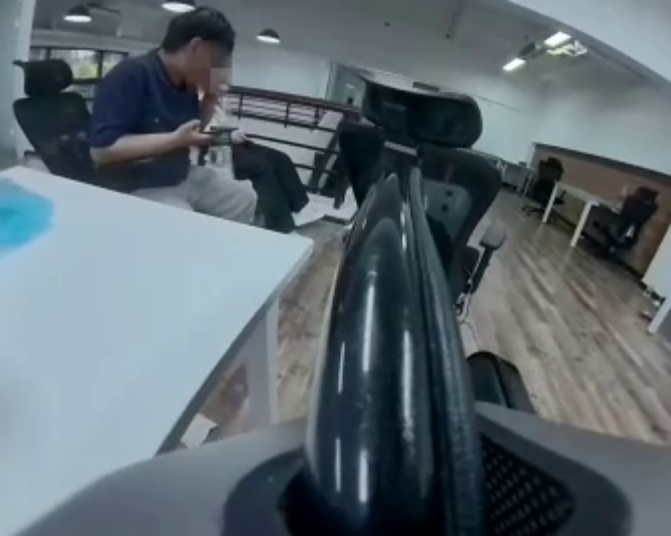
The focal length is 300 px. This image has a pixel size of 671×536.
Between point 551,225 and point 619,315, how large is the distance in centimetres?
292.1

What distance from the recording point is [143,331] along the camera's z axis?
0.308m

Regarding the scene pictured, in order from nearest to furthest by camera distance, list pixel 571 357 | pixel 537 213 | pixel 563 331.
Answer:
pixel 571 357 → pixel 563 331 → pixel 537 213

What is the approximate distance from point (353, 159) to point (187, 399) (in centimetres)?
82.9

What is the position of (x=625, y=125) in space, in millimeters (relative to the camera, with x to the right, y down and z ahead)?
(4134, -2149, 2839)

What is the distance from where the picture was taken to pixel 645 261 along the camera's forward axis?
249.8 cm

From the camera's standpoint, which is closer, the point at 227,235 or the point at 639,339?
the point at 227,235

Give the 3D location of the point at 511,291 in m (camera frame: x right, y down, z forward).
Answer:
(1.349, 0.195, 2.071)

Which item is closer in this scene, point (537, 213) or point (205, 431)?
point (205, 431)

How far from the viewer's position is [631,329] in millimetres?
1718

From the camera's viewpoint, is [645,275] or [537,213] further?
[537,213]

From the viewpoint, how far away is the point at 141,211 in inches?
22.07

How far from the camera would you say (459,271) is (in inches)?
40.18

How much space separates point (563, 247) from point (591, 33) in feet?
8.940

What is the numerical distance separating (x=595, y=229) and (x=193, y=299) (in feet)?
15.876

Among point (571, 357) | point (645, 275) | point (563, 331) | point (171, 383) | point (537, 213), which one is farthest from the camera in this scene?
point (537, 213)

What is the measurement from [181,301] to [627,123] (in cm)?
544.6

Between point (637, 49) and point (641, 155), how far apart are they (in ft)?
6.440

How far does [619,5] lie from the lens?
50.47 inches

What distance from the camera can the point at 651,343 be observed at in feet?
5.093

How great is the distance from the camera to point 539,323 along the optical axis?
5.657 ft

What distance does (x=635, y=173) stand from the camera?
270.8 cm

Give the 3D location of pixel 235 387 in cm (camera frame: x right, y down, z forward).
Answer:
(-39.7, 45.5, 115.6)
